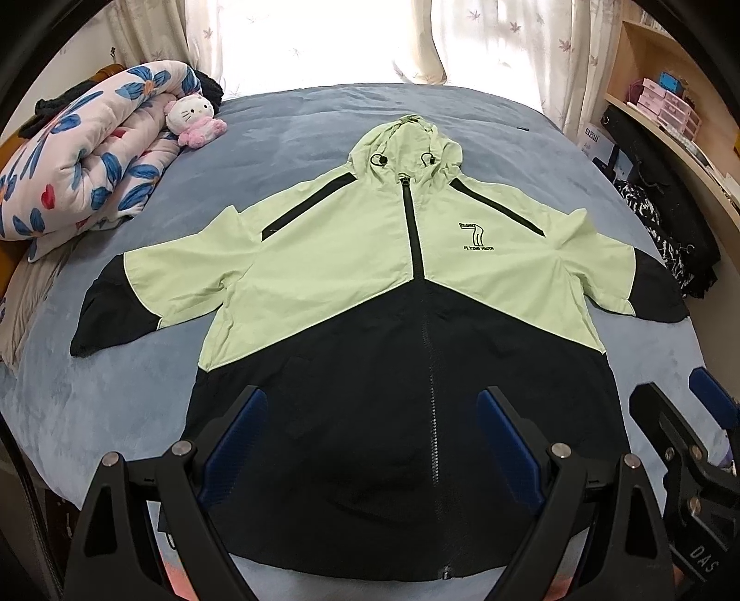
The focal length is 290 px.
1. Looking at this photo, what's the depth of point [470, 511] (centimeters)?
About 20.9 centimeters.
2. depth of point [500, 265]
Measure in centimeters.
About 36.5 centimeters.
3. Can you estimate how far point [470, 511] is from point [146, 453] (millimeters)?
Estimated: 360 millimeters.
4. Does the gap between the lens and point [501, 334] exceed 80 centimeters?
No.
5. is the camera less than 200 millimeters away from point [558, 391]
No.
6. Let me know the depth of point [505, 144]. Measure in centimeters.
Approximately 59.8 centimeters.
